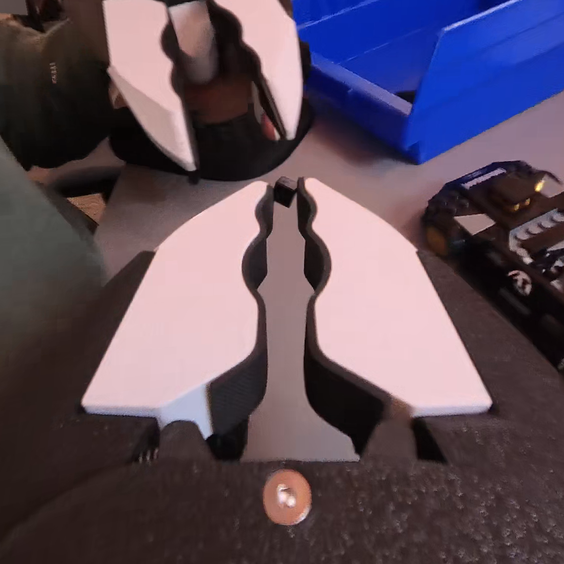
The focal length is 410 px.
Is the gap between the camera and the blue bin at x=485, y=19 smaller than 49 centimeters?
Yes
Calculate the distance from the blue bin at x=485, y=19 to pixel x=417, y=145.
9 centimeters
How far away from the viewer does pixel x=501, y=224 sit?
21 centimeters
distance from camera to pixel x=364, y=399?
7 centimeters
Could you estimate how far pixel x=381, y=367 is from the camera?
7 centimeters
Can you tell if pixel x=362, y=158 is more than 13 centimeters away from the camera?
Yes
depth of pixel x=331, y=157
31 centimeters
